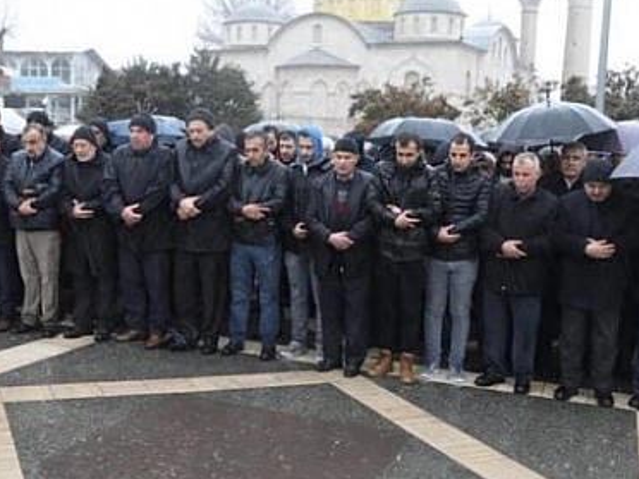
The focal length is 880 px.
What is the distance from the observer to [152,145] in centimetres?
796

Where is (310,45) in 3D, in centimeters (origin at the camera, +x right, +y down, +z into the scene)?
(-82, -1561, 7189)

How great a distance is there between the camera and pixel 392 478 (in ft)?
17.0

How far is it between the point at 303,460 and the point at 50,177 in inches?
165

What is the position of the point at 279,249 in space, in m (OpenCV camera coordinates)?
(-0.36, 0.09, 7.85)

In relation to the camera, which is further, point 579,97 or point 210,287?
point 579,97

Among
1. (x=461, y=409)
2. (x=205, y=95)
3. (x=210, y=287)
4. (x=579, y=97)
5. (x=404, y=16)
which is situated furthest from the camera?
(x=404, y=16)

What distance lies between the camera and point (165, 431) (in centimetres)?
574

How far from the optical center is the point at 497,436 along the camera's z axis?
6028mm

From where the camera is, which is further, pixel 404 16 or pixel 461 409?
pixel 404 16

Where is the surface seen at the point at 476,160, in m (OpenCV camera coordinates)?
(1.33, -0.67, 7.68)

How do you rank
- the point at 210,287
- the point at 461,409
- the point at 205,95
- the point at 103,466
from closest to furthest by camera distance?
the point at 103,466, the point at 461,409, the point at 210,287, the point at 205,95

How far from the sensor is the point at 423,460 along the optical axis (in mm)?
5485

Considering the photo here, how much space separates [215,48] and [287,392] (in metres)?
71.1

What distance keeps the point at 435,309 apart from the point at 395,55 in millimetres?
66198

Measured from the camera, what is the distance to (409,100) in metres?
41.4

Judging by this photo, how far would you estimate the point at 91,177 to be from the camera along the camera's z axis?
26.5ft

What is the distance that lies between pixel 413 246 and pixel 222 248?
1739 mm

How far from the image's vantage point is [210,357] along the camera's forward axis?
7.73m

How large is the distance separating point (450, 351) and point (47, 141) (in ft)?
14.1

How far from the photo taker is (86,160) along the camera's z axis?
805cm

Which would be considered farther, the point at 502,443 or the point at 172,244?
the point at 172,244

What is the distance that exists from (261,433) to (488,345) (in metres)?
2.37
